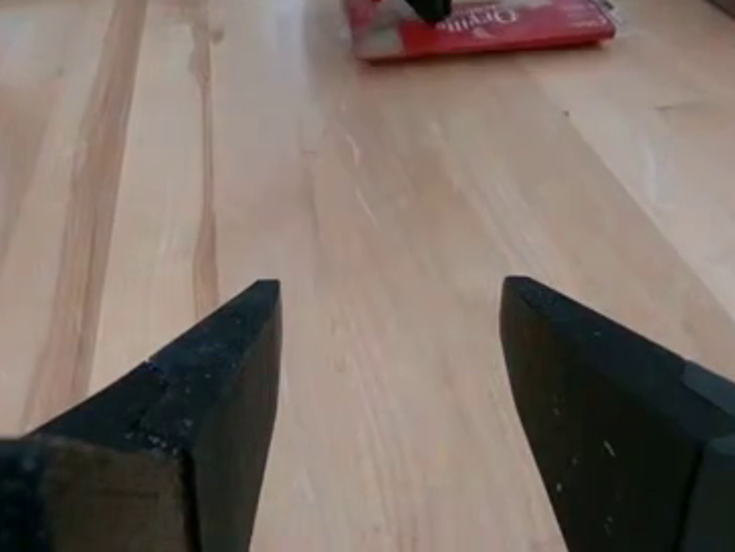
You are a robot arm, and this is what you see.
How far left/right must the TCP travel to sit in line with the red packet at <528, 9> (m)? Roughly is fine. right by 0.12 m
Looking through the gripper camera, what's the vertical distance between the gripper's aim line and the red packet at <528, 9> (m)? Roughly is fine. up by 0.02 m
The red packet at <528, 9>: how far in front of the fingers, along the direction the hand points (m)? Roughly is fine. approximately 0.34 m
